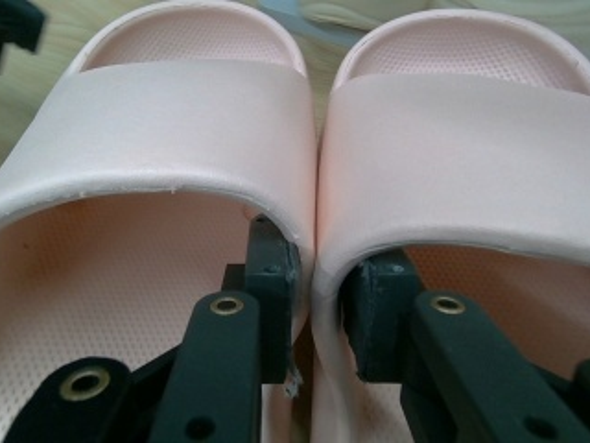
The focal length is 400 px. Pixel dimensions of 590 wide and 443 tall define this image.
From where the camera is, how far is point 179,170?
85 mm

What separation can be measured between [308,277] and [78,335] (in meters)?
0.095

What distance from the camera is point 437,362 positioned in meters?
0.062

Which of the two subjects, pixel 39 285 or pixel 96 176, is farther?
pixel 39 285

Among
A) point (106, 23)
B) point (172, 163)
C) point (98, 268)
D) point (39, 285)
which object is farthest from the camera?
point (106, 23)

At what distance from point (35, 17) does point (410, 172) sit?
204 millimetres

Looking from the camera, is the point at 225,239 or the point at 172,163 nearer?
the point at 172,163

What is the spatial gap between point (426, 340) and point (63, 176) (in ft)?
0.259

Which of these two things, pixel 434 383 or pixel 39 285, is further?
pixel 39 285

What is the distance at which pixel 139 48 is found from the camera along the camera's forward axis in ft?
0.576

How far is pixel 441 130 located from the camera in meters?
0.100

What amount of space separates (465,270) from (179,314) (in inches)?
4.51

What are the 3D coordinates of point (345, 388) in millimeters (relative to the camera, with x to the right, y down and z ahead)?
(13, 44, 105)

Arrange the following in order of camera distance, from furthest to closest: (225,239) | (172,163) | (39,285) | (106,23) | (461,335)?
(106,23)
(225,239)
(39,285)
(172,163)
(461,335)

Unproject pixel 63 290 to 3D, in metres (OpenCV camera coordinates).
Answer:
(-0.086, 0.026, 0.145)

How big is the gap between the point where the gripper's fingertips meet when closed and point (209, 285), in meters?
0.074

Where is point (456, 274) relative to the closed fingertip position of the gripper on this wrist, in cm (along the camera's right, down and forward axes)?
(5.8, 1.2, 4.4)

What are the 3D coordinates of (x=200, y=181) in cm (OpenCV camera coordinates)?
(-2.1, -0.9, 8.6)

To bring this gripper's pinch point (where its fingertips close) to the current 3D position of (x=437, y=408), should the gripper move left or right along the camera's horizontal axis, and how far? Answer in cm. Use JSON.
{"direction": "right", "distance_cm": 1.9}

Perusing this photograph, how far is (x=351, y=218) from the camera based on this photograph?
0.089 meters

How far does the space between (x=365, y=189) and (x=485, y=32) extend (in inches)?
4.63

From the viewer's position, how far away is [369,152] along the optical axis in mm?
100

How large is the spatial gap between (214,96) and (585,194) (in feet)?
0.302

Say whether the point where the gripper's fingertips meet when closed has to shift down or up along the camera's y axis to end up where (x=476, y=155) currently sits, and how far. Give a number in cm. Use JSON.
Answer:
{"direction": "up", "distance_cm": 2.3}

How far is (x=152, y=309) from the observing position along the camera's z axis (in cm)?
16.0

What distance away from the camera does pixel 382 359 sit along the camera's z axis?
0.081 m

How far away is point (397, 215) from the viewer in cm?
8.3
